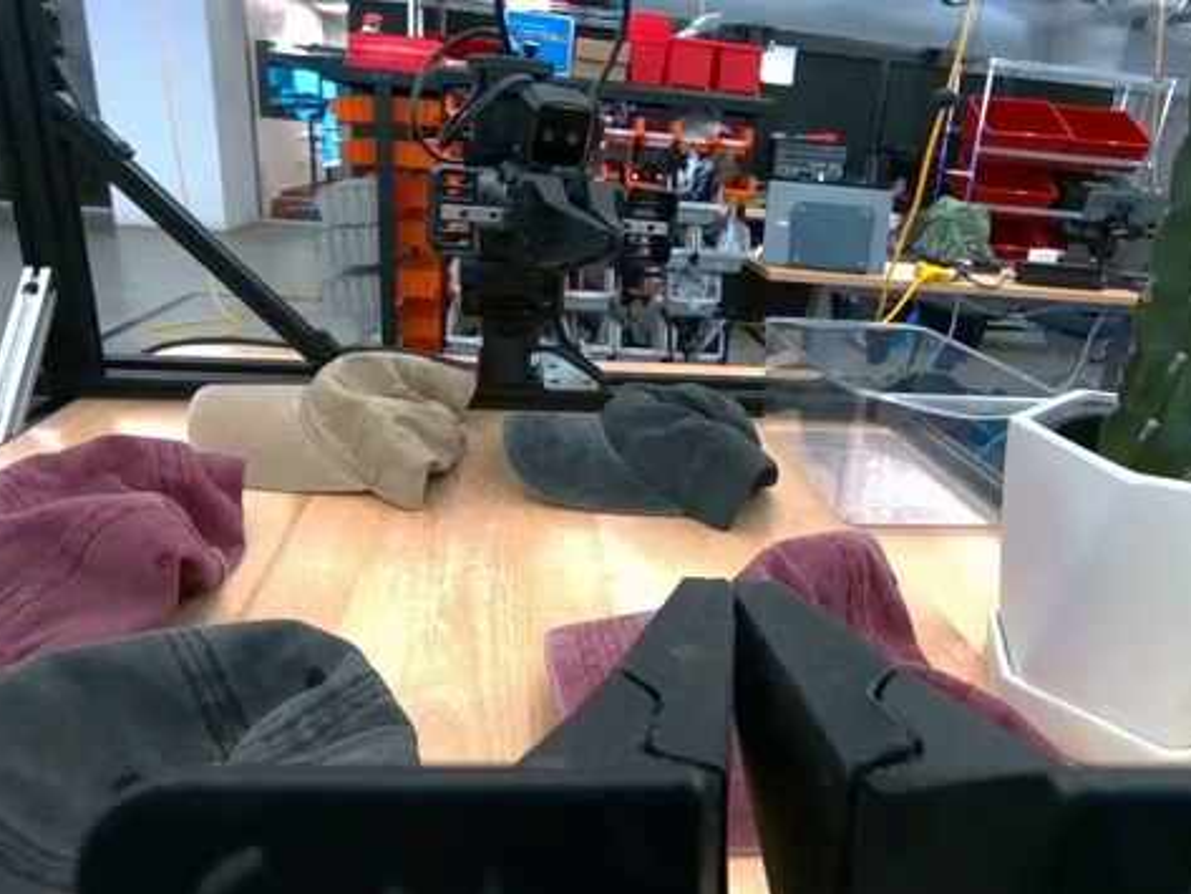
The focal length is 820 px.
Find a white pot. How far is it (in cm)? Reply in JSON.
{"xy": [1179, 580], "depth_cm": 30.0}
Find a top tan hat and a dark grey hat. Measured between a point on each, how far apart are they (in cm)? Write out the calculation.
Top tan hat: pixel (361, 431), depth: about 53.6 cm
Dark grey hat: pixel (663, 457), depth: about 55.3 cm
Offset across the image: about 19.9 cm
Depth offset = 55.3 - 53.6 = 1.7 cm
Total distance = sqrt(offset across the image^2 + depth offset^2) = sqrt(19.9^2 + 1.7^2) = 20.0 cm
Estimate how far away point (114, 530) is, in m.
0.353
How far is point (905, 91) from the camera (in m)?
4.070
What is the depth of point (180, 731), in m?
0.290
